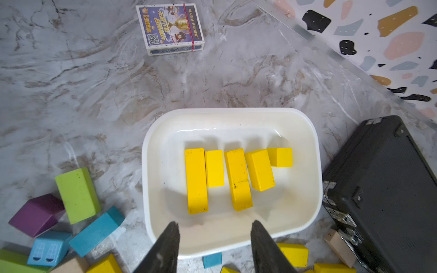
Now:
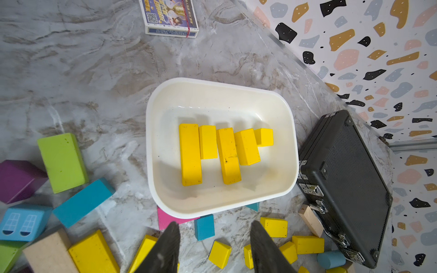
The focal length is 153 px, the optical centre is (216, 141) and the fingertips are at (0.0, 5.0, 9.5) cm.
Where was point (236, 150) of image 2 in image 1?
[247, 173]
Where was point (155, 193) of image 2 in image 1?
[150, 229]
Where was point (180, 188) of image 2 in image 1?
[186, 215]
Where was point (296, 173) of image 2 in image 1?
[319, 199]
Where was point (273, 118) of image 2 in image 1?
[294, 134]
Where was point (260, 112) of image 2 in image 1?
[278, 127]
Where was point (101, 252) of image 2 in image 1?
out of view
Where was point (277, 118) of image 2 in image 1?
[298, 134]
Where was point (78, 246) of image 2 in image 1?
[93, 270]
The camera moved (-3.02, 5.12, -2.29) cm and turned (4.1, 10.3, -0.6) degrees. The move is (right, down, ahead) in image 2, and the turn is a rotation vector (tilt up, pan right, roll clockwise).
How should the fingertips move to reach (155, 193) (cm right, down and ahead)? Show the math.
Match in image 1: (150, 229)
Lens distortion: small
Corrected for the turn = (150, 229) rotated by (-4.1, -10.3, 0.6) degrees = (109, 254)
Shift in y = 254 - 193 = 61 px
Pixels from centre = 254 - 141 = 113 px
Depth = (focal length * move down - pixels from centre * move ahead) / shift = (153 * 5.12 - 113 * (-2.29)) / 61 = (783.36 - (-258.77)) / 61 = 1042.13 / 61 = 17.1 cm
Right of the camera ~ -6.7 cm
Down from the camera ~ 5.4 cm
Offset = (right, down, depth) - fingertips = (-6.7, 5.4, 17.1) - (0.0, 5.0, 9.5) = (-6.7, 0.4, 7.6) cm
Between the fingers? no
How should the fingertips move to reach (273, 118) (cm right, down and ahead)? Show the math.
Match in image 1: (294, 134)
Lens distortion: small
Corrected for the turn = (294, 134) rotated by (-4.1, -10.3, 0.6) degrees = (262, 146)
Shift in y = 146 - 118 = 28 px
Pixels from centre = 146 - 141 = 5 px
Depth = (focal length * move down - pixels from centre * move ahead) / shift = (153 * 5.12 - 5 * (-2.29)) / 28 = (783.36 - (-11.45)) / 28 = 794.81 / 28 = 28.4 cm
Right of the camera ~ 10.7 cm
Down from the camera ~ -4.1 cm
Offset = (right, down, depth) - fingertips = (10.7, -4.1, 28.4) - (0.0, 5.0, 9.5) = (10.7, -9.1, 18.9) cm
Between the fingers? no
